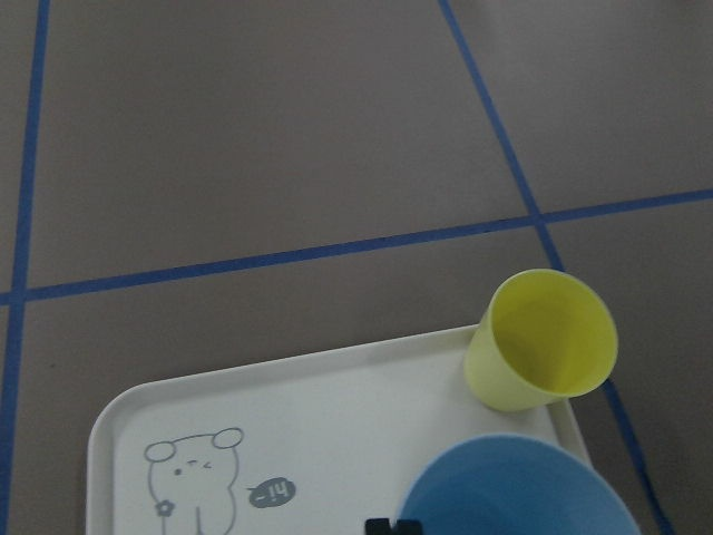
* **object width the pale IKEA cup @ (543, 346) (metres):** 0.094
